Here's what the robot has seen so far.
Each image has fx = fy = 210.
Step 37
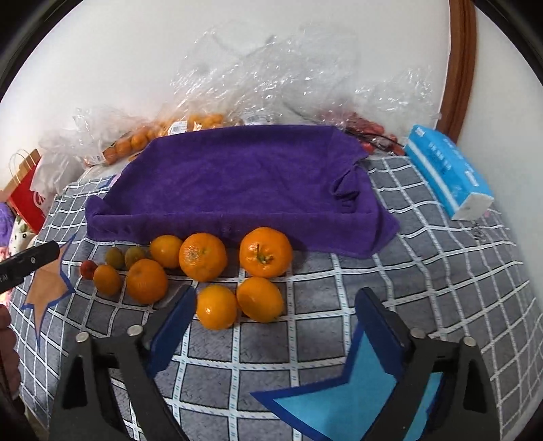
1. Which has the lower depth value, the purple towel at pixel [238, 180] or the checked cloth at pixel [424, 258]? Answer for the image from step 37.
checked cloth
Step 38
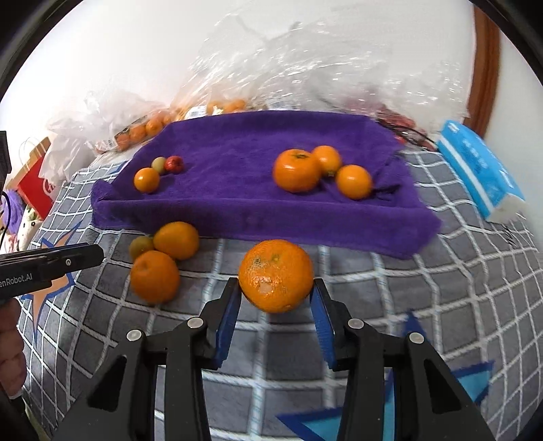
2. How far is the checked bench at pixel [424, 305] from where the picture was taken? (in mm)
117
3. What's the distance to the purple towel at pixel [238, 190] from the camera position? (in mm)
210
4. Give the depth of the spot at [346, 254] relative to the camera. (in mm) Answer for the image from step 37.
184
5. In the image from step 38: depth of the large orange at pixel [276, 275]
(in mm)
100
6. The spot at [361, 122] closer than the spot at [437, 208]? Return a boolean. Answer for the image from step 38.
false
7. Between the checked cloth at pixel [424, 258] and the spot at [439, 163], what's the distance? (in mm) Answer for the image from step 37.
149
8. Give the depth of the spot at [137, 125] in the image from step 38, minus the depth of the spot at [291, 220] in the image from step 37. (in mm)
152
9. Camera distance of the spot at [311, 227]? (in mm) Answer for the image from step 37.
177
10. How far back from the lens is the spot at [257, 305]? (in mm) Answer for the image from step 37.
140
